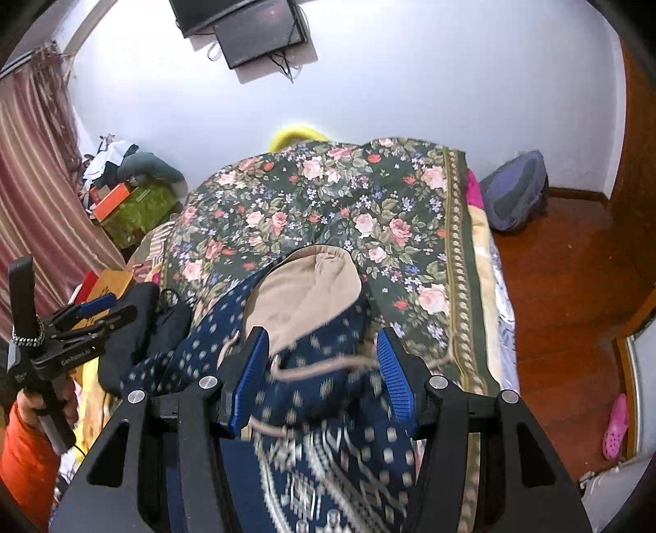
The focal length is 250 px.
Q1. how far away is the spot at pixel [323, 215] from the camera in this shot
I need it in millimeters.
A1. 504mm

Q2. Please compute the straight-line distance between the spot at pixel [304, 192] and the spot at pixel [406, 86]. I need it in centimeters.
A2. 88.3cm

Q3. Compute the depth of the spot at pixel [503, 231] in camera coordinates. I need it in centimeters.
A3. 95.2cm

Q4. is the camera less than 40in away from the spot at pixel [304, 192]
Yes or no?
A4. yes

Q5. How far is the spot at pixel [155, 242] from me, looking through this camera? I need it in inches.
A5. 38.6in

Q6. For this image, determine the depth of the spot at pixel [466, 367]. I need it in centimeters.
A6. 27.3cm

